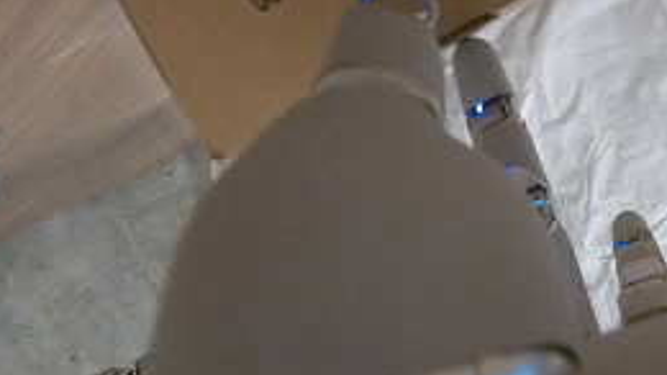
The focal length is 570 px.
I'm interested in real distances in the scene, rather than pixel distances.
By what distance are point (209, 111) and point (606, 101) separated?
0.50 m

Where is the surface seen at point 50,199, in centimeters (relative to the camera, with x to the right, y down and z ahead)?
(-26.6, 1.0, 68.3)

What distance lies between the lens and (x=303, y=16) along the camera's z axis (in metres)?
0.17

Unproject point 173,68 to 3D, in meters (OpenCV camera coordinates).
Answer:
(-0.046, -0.035, 0.201)

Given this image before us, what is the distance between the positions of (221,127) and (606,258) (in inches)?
23.03

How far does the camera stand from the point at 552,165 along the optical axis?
2.108ft

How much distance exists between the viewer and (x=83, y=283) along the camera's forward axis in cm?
85.3

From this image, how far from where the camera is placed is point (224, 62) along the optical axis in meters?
0.19

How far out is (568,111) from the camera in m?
0.60

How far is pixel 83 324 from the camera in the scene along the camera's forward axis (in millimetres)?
838

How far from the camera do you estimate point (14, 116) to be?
0.32 meters

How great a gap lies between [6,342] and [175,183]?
0.28m

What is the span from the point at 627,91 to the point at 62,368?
0.73 m

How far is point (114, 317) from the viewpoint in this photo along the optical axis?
86.3 centimetres

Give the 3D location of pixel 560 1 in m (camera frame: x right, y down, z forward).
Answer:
(0.238, -0.184, 0.564)

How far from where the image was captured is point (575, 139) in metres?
0.61

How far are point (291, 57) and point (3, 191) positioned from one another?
392 millimetres
